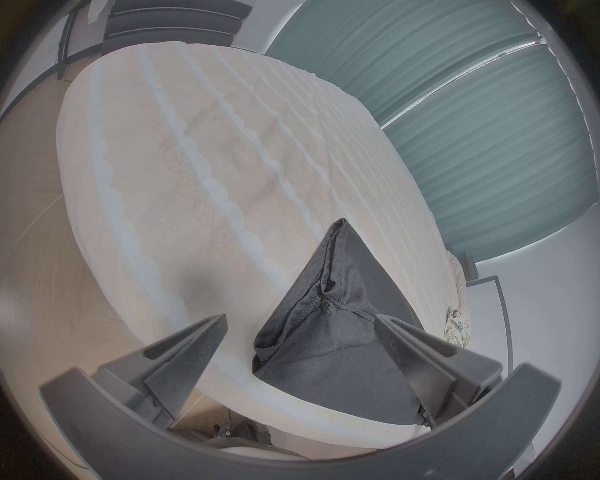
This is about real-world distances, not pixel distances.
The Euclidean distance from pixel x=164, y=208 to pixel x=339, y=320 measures 7.1 inches.
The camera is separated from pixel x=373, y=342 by 6.8 inches.
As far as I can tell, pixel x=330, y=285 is 6.4 inches from the camera.
